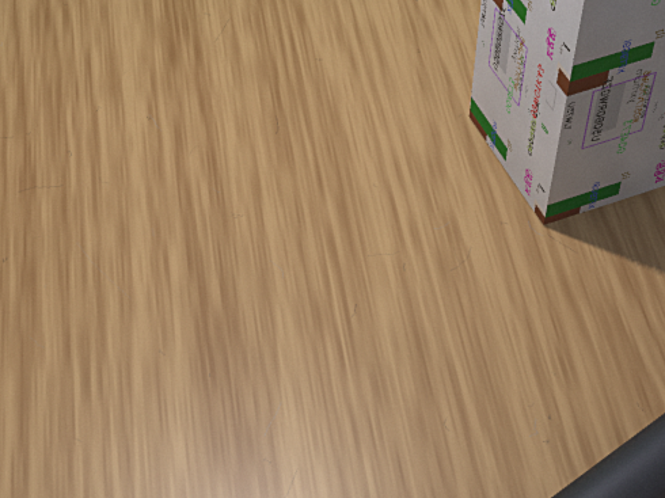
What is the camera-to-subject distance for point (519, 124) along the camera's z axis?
1.808 feet

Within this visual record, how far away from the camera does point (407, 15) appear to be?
2.118 ft

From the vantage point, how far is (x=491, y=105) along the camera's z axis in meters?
0.57

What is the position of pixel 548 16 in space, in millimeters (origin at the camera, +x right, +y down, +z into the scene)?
(80, -86, 496)

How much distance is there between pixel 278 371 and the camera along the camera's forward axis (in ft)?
1.69

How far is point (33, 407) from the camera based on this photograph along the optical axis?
50.3 centimetres

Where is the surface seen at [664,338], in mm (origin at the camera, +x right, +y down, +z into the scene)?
(128, 34, 524)

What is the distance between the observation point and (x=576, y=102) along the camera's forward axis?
50.7cm

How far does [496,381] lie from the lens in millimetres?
511

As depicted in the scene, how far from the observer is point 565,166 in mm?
535

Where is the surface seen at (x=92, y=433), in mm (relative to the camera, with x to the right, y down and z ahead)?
(-89, 69, 496)

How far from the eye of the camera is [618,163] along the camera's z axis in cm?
54.8
